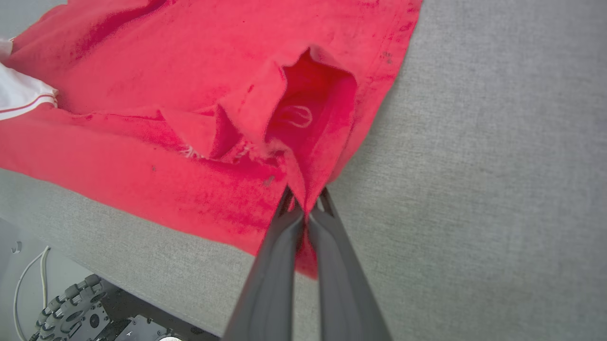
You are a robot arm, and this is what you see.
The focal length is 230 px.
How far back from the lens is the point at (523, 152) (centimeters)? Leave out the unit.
14.2

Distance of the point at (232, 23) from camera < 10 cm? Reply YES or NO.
NO

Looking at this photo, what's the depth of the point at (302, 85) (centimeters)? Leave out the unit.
15.8

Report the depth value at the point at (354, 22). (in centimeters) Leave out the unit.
18.3

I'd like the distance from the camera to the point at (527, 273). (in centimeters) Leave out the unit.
13.1

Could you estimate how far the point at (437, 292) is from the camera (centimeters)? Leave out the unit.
14.1

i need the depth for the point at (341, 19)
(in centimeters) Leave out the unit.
18.5

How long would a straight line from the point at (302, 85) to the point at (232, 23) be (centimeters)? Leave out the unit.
11.2

